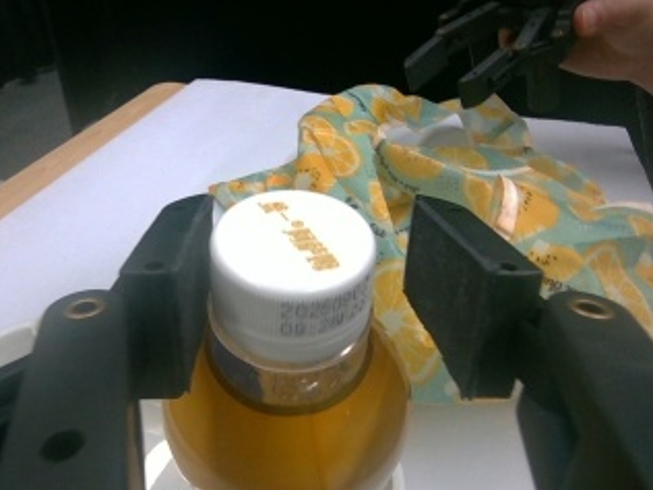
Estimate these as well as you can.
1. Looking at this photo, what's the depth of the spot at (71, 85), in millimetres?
1277
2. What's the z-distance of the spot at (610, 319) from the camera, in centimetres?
7.2
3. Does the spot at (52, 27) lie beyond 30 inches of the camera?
Yes
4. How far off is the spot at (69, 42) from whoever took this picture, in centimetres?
121.5
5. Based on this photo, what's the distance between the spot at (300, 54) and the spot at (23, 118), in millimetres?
1395
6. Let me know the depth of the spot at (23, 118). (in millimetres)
1841
